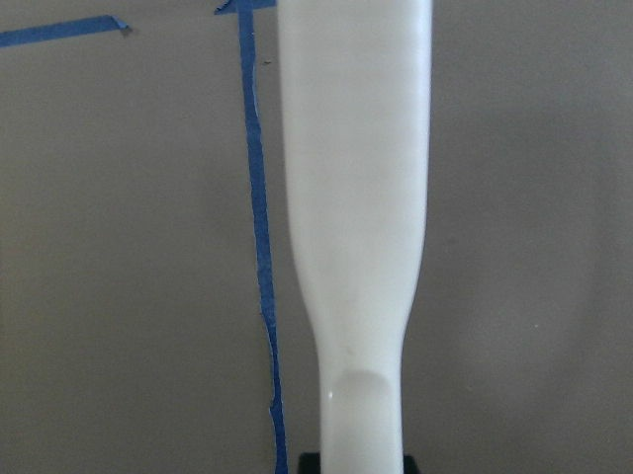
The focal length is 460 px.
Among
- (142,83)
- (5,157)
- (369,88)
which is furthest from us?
(5,157)

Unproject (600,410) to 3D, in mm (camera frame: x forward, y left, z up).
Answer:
(268, -167, -103)

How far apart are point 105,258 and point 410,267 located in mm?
254

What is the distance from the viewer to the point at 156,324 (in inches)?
12.21

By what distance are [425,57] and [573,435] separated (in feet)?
0.832

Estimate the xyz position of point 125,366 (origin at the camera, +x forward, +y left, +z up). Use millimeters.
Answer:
(316, 133, -91)

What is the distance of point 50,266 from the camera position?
0.319 m

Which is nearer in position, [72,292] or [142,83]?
[142,83]

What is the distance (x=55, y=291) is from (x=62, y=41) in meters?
0.170

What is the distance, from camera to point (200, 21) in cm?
28.7

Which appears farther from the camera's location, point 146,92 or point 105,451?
point 105,451

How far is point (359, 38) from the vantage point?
0.115 metres

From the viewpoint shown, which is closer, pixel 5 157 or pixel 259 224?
pixel 259 224

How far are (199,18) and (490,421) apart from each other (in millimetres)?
308

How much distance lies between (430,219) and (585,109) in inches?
4.11

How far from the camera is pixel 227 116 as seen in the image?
28.9 centimetres

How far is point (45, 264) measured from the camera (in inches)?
12.56

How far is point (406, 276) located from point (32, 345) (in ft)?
1.030

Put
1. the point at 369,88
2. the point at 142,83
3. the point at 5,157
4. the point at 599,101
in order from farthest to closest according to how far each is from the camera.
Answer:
the point at 5,157 → the point at 142,83 → the point at 599,101 → the point at 369,88

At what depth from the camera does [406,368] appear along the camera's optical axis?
0.285 meters

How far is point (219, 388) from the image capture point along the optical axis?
307 mm

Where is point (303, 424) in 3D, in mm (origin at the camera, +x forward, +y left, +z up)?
(300, 10, -124)

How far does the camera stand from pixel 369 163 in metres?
0.116
